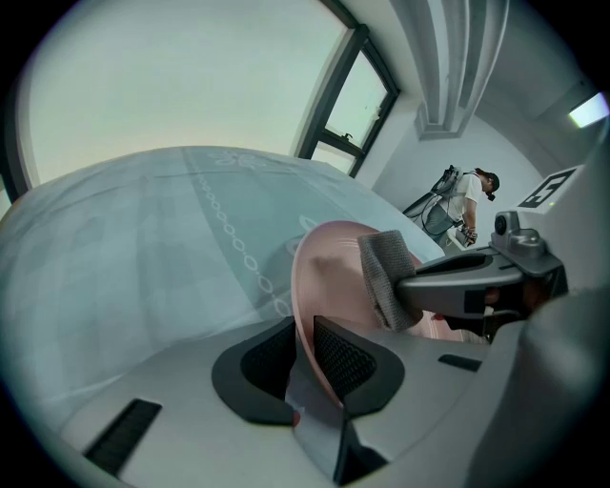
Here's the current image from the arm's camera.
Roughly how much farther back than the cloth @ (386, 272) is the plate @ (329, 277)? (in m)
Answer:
About 0.028 m.
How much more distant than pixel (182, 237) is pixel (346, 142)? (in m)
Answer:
About 1.023 m.
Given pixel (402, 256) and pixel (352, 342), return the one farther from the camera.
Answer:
Pixel (402, 256).
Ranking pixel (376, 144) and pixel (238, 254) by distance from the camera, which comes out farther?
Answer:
Pixel (376, 144).
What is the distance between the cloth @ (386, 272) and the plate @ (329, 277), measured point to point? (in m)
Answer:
About 0.057 m.
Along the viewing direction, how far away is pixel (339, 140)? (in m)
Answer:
About 1.090 m.
